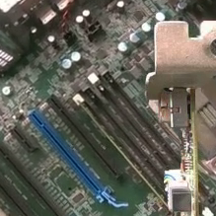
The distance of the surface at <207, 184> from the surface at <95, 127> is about 110 mm.
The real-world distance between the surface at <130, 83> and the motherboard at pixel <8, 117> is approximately 110 mm.
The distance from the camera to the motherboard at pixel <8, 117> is 351 mm.
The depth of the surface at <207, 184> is 329 mm.
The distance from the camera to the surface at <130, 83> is 343 mm.
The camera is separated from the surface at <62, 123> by 343 mm.
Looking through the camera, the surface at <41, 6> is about 340 mm away.
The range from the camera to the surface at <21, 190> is 345 mm.
